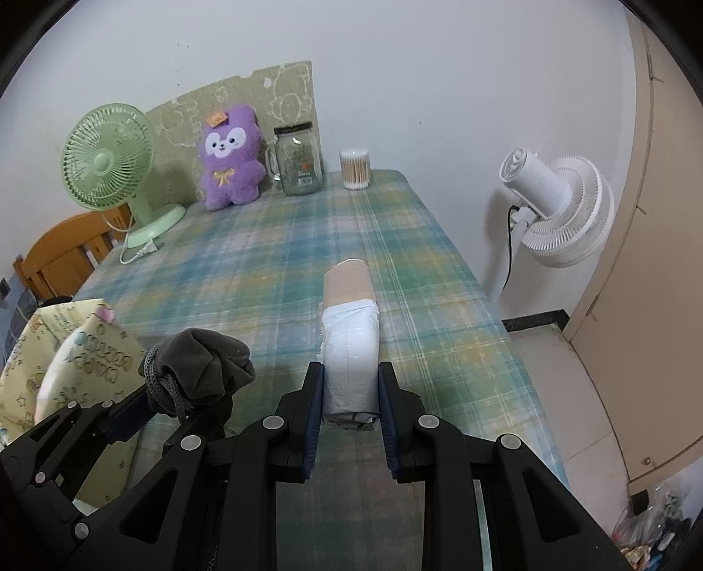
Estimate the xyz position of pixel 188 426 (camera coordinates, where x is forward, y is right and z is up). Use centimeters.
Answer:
(9.0, -6.7, -5.2)

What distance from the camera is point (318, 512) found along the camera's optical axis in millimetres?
128

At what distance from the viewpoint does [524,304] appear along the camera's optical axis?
0.945 m

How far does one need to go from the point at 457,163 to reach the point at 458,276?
0.445m

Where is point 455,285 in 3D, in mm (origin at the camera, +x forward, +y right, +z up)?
(261, 108, 18)

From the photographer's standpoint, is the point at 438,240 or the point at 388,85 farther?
the point at 388,85

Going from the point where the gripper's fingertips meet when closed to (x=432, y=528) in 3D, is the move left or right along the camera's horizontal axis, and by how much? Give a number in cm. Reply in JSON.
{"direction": "right", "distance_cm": 1.7}

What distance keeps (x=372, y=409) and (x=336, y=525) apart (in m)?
0.092

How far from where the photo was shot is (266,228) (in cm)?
39.4

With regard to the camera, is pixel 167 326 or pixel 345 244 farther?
pixel 345 244

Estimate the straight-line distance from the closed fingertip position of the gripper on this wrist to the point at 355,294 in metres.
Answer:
0.043

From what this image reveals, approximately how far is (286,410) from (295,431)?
1.4 cm

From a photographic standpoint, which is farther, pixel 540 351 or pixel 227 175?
pixel 540 351

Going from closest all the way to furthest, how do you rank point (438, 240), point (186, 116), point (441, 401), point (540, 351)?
point (441, 401) < point (438, 240) < point (186, 116) < point (540, 351)

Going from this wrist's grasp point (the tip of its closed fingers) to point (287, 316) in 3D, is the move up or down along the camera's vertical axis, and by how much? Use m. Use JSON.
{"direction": "up", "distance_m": 0.024}

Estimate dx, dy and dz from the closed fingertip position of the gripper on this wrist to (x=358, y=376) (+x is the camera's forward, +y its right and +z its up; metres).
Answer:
(-0.017, 0.003, 0.005)

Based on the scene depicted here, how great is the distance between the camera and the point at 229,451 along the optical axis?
0.067 meters

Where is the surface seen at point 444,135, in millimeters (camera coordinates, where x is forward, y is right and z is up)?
(510, 219, 383)

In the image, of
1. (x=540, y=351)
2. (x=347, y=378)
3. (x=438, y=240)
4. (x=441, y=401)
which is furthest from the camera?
(x=540, y=351)

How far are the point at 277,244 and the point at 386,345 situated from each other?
218 millimetres

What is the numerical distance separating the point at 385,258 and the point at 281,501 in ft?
0.848

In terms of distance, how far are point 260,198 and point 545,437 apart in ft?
1.872

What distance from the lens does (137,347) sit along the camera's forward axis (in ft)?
0.579

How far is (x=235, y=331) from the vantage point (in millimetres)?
243

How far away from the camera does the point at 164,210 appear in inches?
20.05

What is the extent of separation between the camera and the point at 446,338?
0.216 m

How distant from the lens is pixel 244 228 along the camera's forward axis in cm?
40.4
